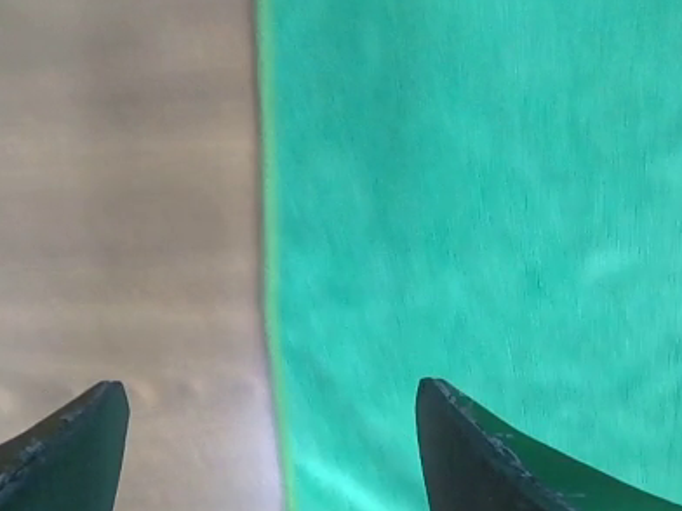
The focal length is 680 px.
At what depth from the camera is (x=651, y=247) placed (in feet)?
0.937

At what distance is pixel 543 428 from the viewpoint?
29.4 centimetres

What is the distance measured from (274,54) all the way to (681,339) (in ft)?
0.667

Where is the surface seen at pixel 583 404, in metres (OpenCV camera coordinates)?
(0.102, 0.063, 0.294)

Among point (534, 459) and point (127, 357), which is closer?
point (534, 459)

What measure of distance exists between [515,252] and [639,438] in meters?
0.100

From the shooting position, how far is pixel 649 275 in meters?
0.287

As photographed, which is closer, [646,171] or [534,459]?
[534,459]

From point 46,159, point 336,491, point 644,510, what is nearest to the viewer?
point 644,510

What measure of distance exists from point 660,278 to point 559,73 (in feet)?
0.305

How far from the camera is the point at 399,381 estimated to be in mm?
288

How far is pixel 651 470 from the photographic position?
11.82 inches

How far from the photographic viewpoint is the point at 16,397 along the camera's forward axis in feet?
0.903

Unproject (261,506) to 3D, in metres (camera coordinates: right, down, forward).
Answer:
(-0.035, 0.111, 0.292)

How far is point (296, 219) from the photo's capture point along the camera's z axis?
0.275 meters

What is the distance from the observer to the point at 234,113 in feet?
0.878

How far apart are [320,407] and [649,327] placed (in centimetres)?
14.0

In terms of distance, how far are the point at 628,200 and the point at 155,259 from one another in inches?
7.52

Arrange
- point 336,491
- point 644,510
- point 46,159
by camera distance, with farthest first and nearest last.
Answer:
1. point 336,491
2. point 46,159
3. point 644,510

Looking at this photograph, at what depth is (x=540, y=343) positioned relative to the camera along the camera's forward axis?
0.289 m

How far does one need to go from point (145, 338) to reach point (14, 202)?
0.249 feet

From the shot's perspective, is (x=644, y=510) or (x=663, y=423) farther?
(x=663, y=423)

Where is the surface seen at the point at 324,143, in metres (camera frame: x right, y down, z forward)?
(-0.007, -0.044, 0.272)
